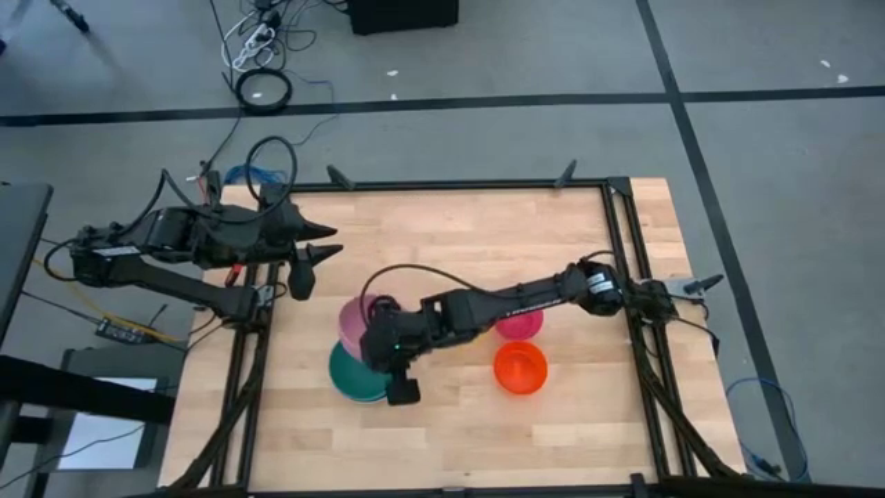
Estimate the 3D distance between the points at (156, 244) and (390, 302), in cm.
37.7
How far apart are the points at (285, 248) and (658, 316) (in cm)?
74.3
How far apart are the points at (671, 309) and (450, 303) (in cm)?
50.9
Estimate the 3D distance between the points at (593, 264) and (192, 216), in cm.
63.5
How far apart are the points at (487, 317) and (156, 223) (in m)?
0.483
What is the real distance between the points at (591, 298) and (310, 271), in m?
0.435
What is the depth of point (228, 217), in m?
0.575
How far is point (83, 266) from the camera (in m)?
0.698
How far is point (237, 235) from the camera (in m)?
0.573
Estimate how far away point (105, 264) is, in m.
0.743
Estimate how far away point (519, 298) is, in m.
0.674
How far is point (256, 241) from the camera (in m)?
0.654
